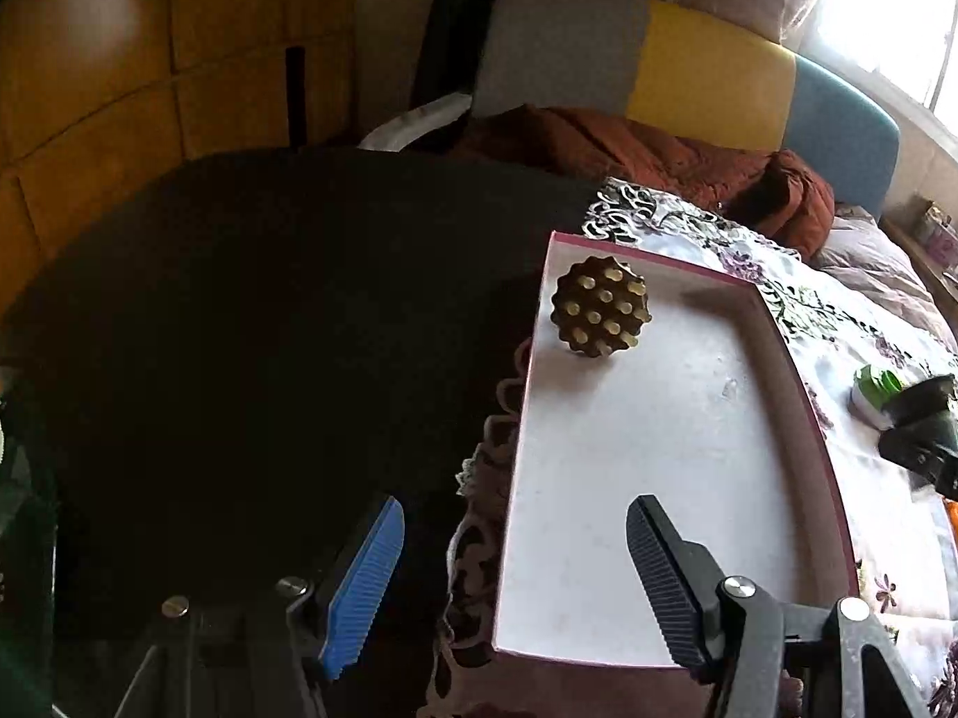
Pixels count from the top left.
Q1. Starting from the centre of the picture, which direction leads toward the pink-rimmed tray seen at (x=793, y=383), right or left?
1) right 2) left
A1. 1

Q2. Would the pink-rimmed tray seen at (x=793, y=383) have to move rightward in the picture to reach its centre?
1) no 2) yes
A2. 1

